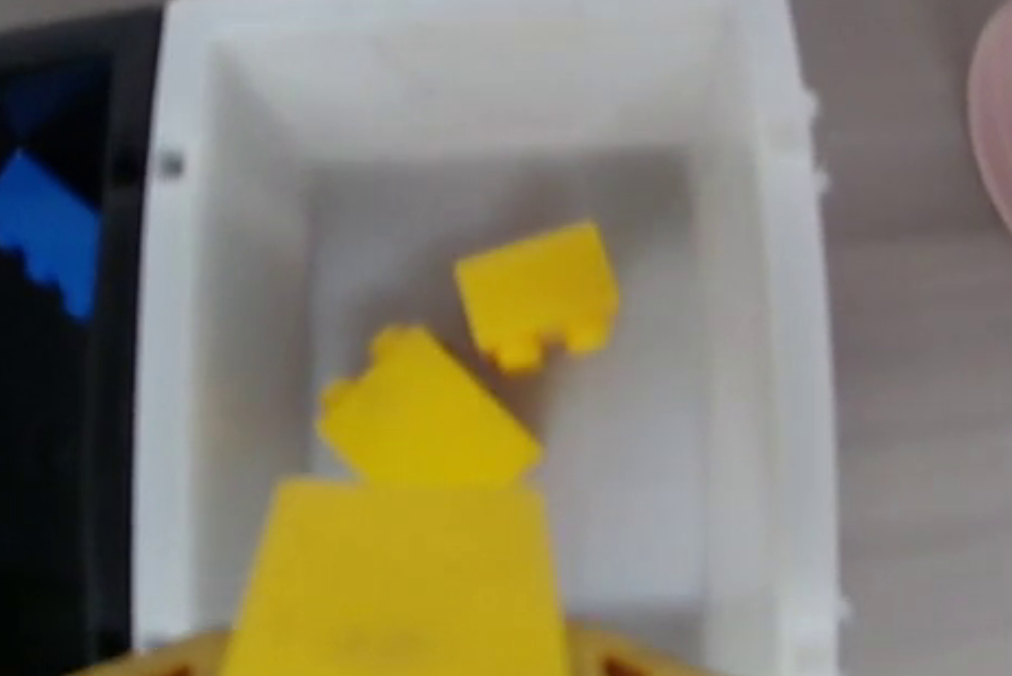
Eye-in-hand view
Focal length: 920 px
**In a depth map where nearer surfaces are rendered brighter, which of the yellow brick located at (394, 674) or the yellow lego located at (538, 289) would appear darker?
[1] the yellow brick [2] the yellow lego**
2

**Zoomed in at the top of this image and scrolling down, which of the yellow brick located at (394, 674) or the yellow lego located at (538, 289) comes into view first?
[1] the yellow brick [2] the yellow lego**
2

